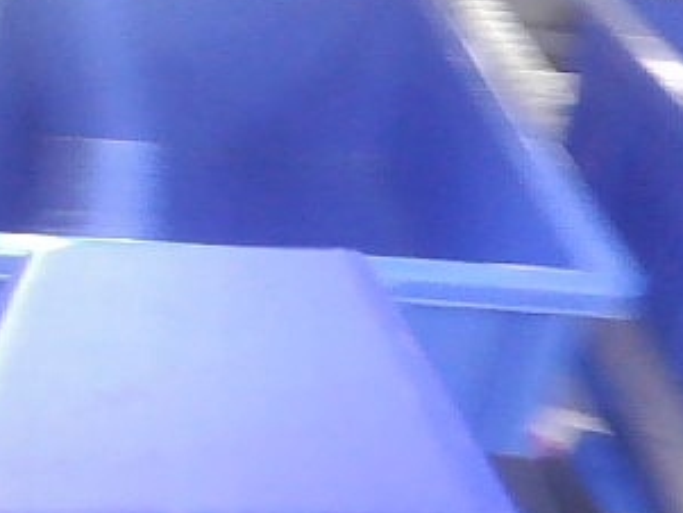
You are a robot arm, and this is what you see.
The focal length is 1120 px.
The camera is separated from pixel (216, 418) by 8.8 centimeters.
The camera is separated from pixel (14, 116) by 82.9 centimeters.
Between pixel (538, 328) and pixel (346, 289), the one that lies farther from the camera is pixel (538, 328).
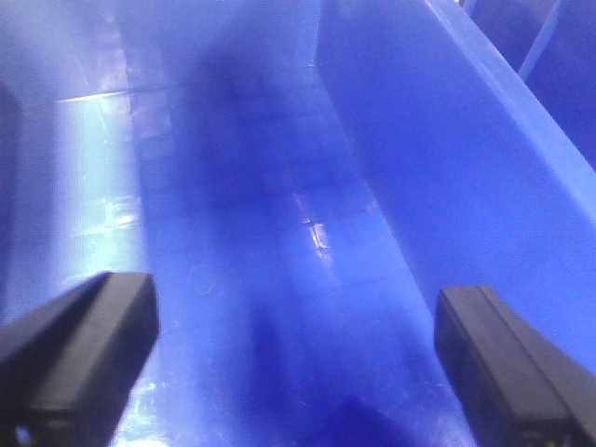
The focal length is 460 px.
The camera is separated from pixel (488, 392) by 8.1 centimeters.
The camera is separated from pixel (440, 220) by 28.8 centimeters.
